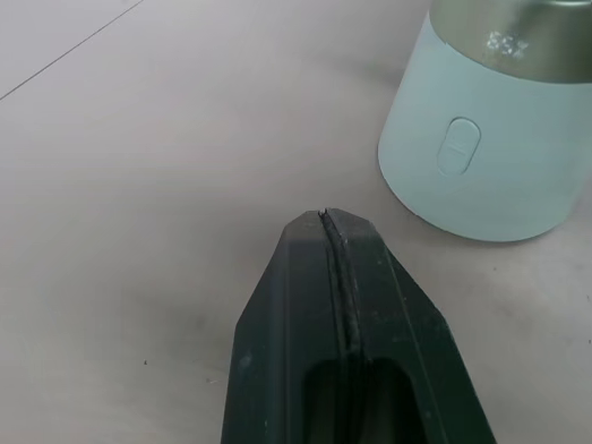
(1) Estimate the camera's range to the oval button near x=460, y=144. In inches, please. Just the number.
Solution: 5.5
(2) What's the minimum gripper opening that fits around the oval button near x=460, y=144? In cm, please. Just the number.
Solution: 1.0
